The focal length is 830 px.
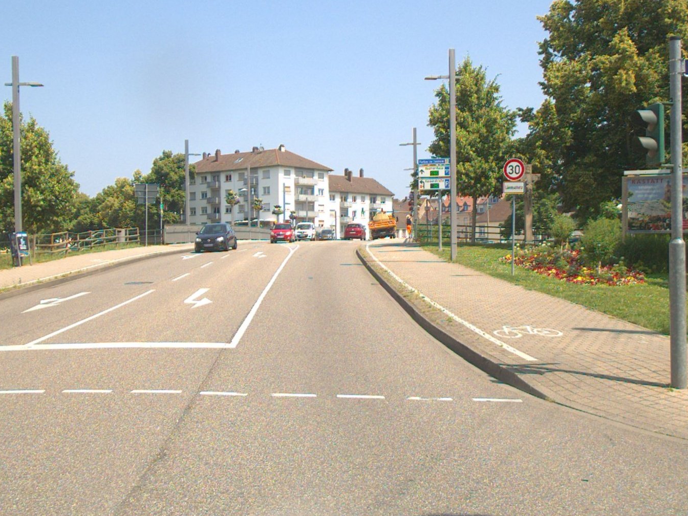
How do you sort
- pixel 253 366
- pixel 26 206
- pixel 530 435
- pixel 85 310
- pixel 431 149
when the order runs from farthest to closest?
pixel 431 149 > pixel 26 206 > pixel 85 310 > pixel 253 366 > pixel 530 435

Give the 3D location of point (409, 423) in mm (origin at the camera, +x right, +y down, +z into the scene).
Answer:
(579, 1402, 7416)

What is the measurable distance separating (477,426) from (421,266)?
2116 cm

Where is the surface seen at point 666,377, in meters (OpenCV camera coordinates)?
(3.55, 1.26, 9.27)

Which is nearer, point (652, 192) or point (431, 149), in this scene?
point (652, 192)

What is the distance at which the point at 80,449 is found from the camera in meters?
6.31

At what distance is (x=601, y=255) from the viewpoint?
23019mm

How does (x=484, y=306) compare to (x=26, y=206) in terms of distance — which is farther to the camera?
(x=26, y=206)

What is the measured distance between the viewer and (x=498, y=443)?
678 cm

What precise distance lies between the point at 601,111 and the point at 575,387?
114 ft

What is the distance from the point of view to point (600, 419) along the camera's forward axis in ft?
25.5

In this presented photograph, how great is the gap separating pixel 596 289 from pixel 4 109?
29.4m

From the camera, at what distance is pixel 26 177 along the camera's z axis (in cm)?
3687

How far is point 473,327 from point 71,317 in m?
7.95

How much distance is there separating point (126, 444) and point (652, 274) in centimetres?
2193

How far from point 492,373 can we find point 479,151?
33536 mm

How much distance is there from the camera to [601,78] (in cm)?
4196

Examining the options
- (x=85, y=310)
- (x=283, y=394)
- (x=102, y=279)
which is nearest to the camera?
(x=283, y=394)

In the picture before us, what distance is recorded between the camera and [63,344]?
1238cm

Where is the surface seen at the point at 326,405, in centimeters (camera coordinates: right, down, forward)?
(-17, 137, 810)

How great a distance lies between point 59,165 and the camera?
3940 centimetres

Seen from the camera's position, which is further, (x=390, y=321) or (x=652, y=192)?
(x=652, y=192)

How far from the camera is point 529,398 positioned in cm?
861
